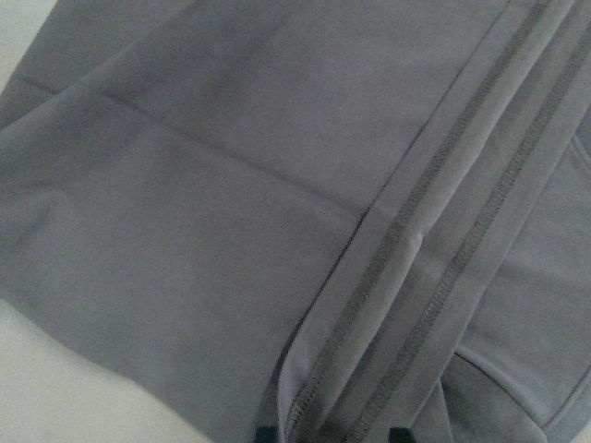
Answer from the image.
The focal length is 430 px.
what depth is the spot at 149,206 at

~22.5 centimetres.

Please tell me the depth of the spot at 524,166 as seen from the camera.

~22.8 centimetres.

Taking 40 centimetres as the threshold, is the spot at 576,357 beyond it from the camera? Answer yes or no.

No.

At what distance from the camera does the spot at 489,127 appear?

~23.2 centimetres.

Please report the distance between the lens and the spot at 246,425.

~20.6 centimetres.

